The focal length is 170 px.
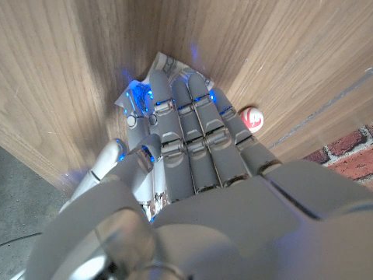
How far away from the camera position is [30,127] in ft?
0.55

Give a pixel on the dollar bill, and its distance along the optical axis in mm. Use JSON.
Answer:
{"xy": [163, 67], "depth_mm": 147}

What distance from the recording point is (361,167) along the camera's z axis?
501mm

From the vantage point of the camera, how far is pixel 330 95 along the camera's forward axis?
11.42 inches

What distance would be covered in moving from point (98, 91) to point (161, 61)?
64 millimetres

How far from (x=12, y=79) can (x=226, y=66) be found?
179mm

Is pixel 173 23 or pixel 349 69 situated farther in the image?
pixel 349 69

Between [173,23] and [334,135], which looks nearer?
[173,23]

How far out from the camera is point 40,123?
167 millimetres

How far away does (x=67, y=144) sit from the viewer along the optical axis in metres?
0.21

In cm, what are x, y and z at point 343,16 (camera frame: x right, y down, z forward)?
(13.8, -9.9, 16.5)

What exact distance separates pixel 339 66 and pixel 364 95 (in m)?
0.15

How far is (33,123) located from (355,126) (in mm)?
661

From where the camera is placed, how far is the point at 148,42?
0.13 metres

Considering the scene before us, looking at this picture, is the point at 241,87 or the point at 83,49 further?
the point at 241,87

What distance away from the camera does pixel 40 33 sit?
105mm

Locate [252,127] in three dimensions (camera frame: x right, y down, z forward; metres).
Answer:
(0.088, -0.014, 0.238)

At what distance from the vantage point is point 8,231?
2.290ft
